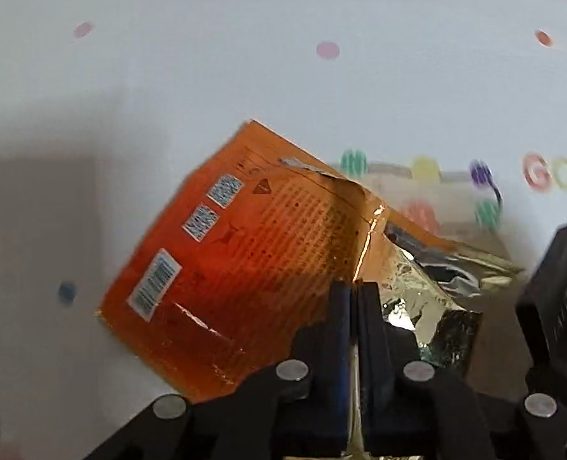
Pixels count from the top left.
(1) Compare the spot at (31, 96) with the spot at (308, 262): which one is closer to the camera?
Solution: spot at (308, 262)
(2) Depth to the spot at (397, 348), please. Answer in cm. Number only.
Solution: 8.8
(3) The spot at (61, 374) — depth? Answer in cm. Number only.
Solution: 15.7
(4) What depth would a depth sensor at the camera report for the spot at (313, 50)? Answer in cm. Number only.
Solution: 18.8
(5) Roughly how much farther back than the spot at (192, 407) is the spot at (132, 366)? Answer in cm. Number only.
Solution: 8.5
(6) what's the real distance the spot at (61, 374) to the spot at (308, 262)
Answer in cm. Number only.
Solution: 13.4
(7) The spot at (31, 96) is how far from the spot at (192, 407)? Answer in cm. Number only.
Solution: 20.1
